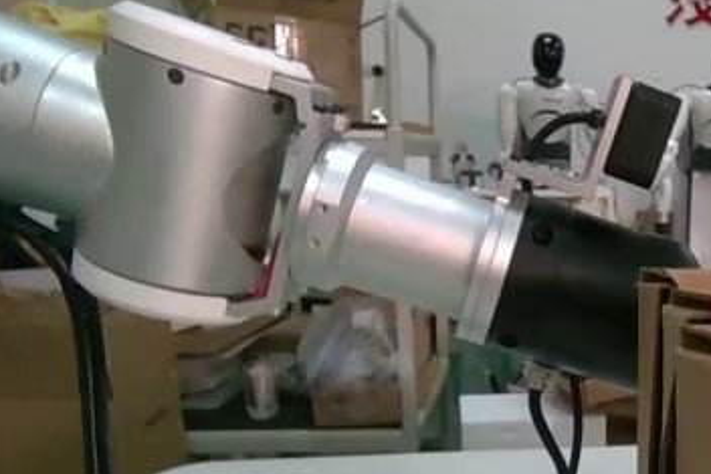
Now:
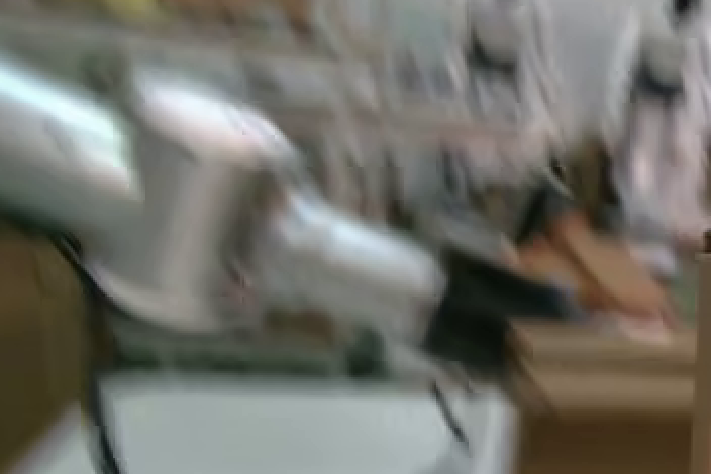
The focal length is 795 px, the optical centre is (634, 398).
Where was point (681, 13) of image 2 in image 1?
out of view
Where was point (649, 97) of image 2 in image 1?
[704, 171]
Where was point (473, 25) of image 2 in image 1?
[523, 124]
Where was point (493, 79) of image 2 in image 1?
[545, 169]
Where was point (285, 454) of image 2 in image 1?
out of view
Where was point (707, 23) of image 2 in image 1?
out of view
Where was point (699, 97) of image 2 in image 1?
out of view
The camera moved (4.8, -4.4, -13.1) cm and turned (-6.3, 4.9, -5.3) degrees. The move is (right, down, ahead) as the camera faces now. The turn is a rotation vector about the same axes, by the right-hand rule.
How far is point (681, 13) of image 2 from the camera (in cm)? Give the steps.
In image 1: out of view, so can't triangulate
Estimated depth ~ 395.6 cm
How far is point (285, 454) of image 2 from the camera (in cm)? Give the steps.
In image 1: out of view, so can't triangulate
Estimated depth ~ 74.3 cm
